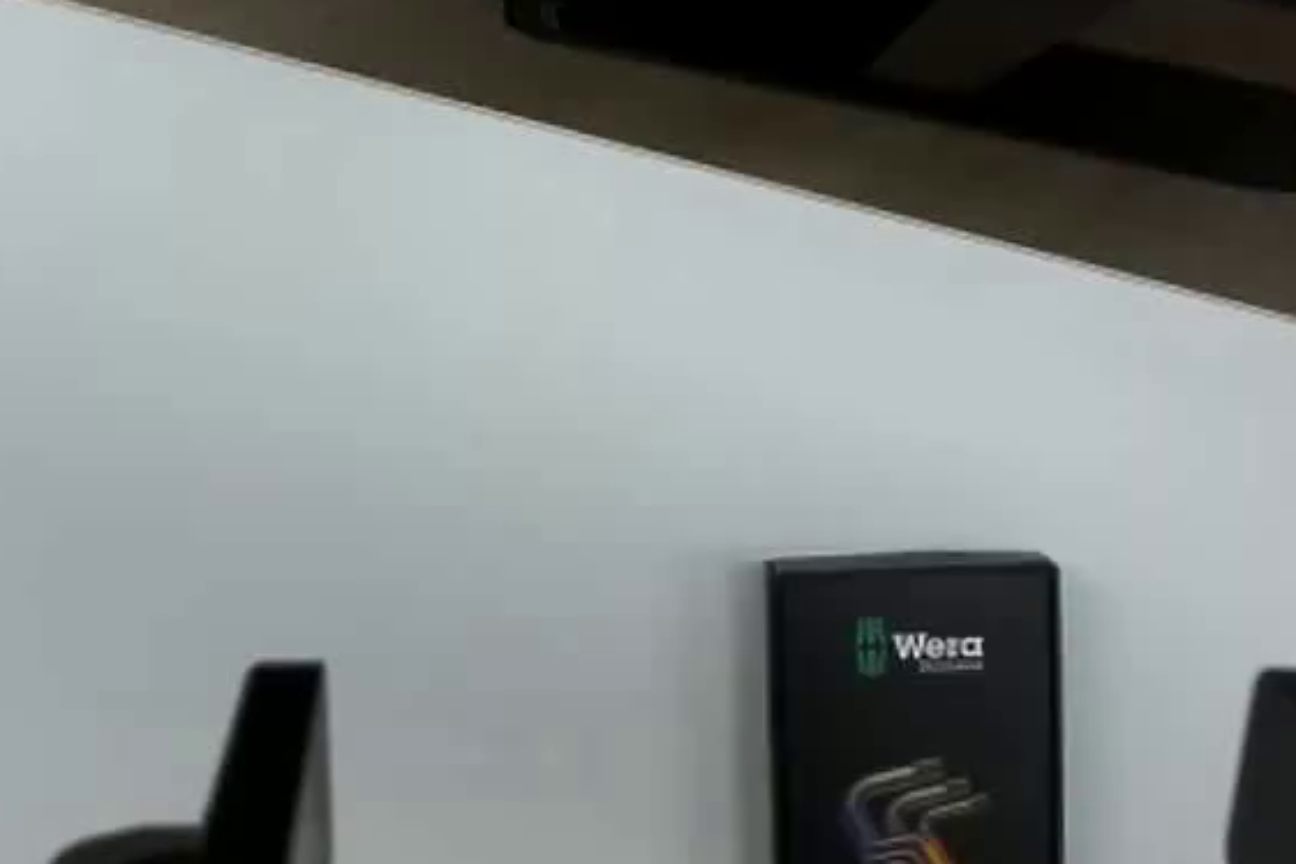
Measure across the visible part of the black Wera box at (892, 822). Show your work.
Real size ≈ 10.0 cm
Endpoints: (767, 823), (1062, 821)
Apparent size = √((1062 - 767)² + (823 - 821)²) = 295 px
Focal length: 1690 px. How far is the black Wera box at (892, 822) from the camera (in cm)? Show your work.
Distance from the camera = focal length · real size / apparent size = 1690 · 10.0 / 295 = 57.3 cm
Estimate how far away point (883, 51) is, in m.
1.079
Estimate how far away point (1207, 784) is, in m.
0.606
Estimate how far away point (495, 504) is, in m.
0.612
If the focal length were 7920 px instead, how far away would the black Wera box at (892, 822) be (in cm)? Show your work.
Distance from the camera = focal length · real size / apparent size = 7920 · 10.0 / 295 = 268.5 cm
